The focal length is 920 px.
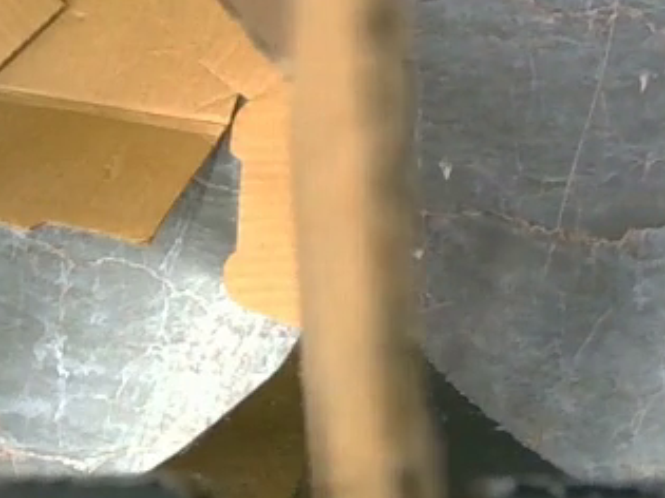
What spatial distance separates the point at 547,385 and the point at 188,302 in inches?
3.94

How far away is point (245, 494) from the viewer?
73 millimetres

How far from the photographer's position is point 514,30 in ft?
0.817

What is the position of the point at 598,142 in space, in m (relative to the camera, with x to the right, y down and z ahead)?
(0.071, -0.028, 0.238)

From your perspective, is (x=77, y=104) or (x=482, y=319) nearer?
(x=482, y=319)

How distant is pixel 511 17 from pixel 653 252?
75 mm

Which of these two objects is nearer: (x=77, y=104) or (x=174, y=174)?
(x=174, y=174)

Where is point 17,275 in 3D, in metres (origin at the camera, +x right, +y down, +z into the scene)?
(-0.092, 0.007, 0.272)

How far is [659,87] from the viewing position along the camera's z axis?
0.777ft

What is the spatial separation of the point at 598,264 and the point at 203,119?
0.385ft

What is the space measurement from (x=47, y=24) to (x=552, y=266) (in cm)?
16.9

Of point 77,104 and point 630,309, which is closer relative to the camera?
point 630,309

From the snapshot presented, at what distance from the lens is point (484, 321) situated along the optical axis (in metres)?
0.237

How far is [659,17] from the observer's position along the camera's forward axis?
0.240 meters

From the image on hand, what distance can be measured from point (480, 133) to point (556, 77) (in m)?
0.026

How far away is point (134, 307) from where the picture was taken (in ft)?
0.857

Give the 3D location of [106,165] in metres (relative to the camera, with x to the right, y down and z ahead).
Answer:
(-0.061, -0.023, 0.251)

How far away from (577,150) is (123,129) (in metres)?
0.127

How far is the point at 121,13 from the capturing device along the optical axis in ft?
0.908

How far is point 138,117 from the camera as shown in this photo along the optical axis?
0.268m

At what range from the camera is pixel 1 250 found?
10.80 inches
